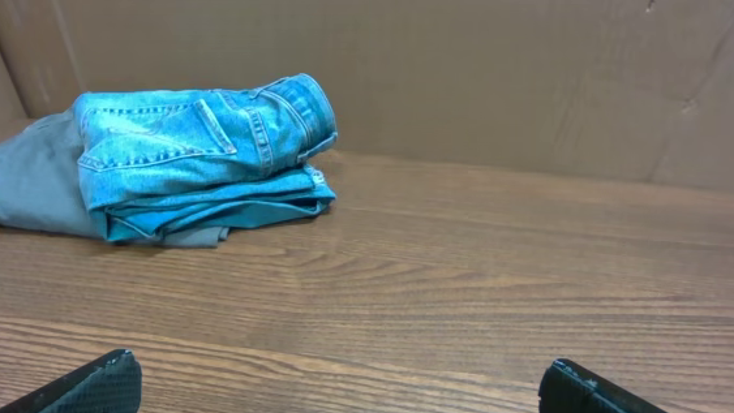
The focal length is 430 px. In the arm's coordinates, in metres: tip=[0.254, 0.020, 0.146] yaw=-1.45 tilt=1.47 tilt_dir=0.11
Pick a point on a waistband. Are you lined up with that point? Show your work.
Waistband: at (297, 87)
Spot straight below the gripper: below the picture
Error right in the picture ~ -0.044 m
Error up in the picture ~ 0.373 m
Picture right, in the arm's axes = (cos(yaw), sin(yaw)) = (cos(-1.45), sin(-1.45)) = (0.121, -0.993)
Picture up, in the arm's axes = (-sin(yaw), cos(yaw)) = (0.993, 0.121)
Move = error right * picture right + error up * picture up = -0.044 * (0.121, -0.993) + 0.373 * (0.993, 0.121) = (0.365, 0.089) m
Goal = tip + move = (0.254, 0.020) + (0.365, 0.089) = (0.619, 0.109) m
Length of the move = sqrt(0.365**2 + 0.089**2) = 0.376 m
Lined up (within 0.02 m)? 0.376 >= 0.02, so no
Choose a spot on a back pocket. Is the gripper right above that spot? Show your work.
Back pocket: at (141, 137)
Spot straight below the gripper: below the picture
Error right in the picture ~ -0.184 m
Error up in the picture ~ 0.313 m
Picture right, in the arm's axes = (cos(yaw), sin(yaw)) = (cos(-1.45), sin(-1.45)) = (0.121, -0.993)
Picture up, in the arm's axes = (-sin(yaw), cos(yaw)) = (0.993, 0.121)
Move = error right * picture right + error up * picture up = -0.184 * (0.121, -0.993) + 0.313 * (0.993, 0.121) = (0.289, 0.221) m
Goal = tip + move = (0.254, 0.020) + (0.289, 0.221) = (0.543, 0.241) m
Length of the move = sqrt(0.289**2 + 0.221**2) = 0.364 m
Lined up (within 0.02 m)? 0.364 >= 0.02, so no
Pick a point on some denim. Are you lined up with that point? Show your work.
Denim: at (158, 167)
Spot straight below the gripper: below the picture
Error right in the picture ~ -0.157 m
Error up in the picture ~ 0.280 m
Picture right, in the arm's axes = (cos(yaw), sin(yaw)) = (cos(-1.45), sin(-1.45)) = (0.121, -0.993)
Picture up, in the arm's axes = (-sin(yaw), cos(yaw)) = (0.993, 0.121)
Move = error right * picture right + error up * picture up = -0.157 * (0.121, -0.993) + 0.280 * (0.993, 0.121) = (0.259, 0.190) m
Goal = tip + move = (0.254, 0.020) + (0.259, 0.190) = (0.513, 0.210) m
Length of the move = sqrt(0.259**2 + 0.190**2) = 0.321 m
Lined up (within 0.02 m)? 0.321 >= 0.02, so no
